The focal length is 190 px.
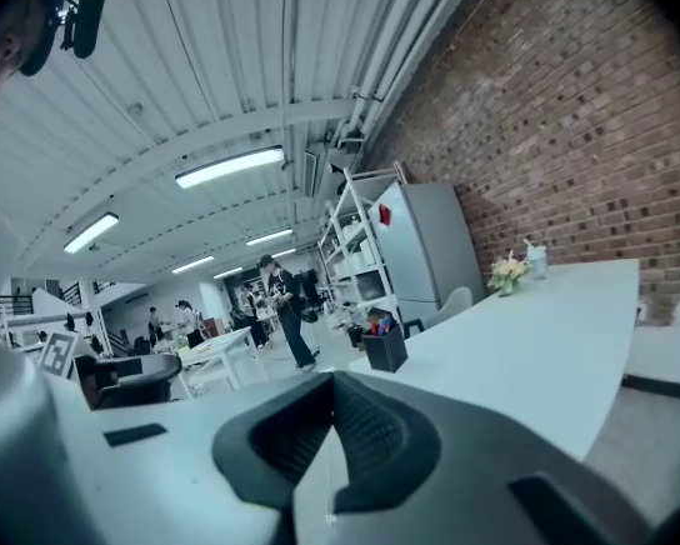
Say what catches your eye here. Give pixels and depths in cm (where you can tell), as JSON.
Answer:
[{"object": "long desk", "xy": [545, 328]}, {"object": "pen holder", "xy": [385, 349], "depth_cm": 49.2}]

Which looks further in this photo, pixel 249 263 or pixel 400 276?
pixel 249 263

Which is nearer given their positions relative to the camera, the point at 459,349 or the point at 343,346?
the point at 459,349

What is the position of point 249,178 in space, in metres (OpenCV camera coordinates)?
(-1.433, -1.515, 2.671)

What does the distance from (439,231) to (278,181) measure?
291.3cm

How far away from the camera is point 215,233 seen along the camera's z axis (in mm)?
3826

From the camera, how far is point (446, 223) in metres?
1.282

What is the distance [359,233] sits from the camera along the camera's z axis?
203.0 centimetres

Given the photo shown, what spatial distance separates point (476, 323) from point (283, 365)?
2748mm

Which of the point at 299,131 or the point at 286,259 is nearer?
the point at 299,131

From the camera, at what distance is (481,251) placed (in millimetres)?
1338

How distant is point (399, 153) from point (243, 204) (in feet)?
9.571

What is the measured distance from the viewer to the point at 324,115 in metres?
1.725

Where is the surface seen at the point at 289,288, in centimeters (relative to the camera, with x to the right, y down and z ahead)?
(-63.9, 19.7, 233.3)

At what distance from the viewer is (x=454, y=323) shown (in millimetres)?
675

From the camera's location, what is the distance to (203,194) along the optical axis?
2514mm

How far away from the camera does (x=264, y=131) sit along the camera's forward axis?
6.114 ft

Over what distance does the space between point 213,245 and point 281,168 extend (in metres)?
3.244
